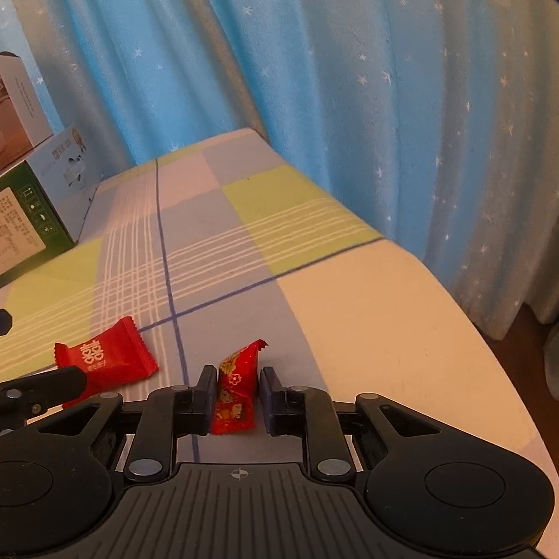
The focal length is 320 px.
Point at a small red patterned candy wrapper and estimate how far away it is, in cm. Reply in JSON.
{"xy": [234, 414], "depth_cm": 13.8}
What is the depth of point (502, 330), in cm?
80.4
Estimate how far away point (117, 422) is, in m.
0.081
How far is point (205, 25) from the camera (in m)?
0.371
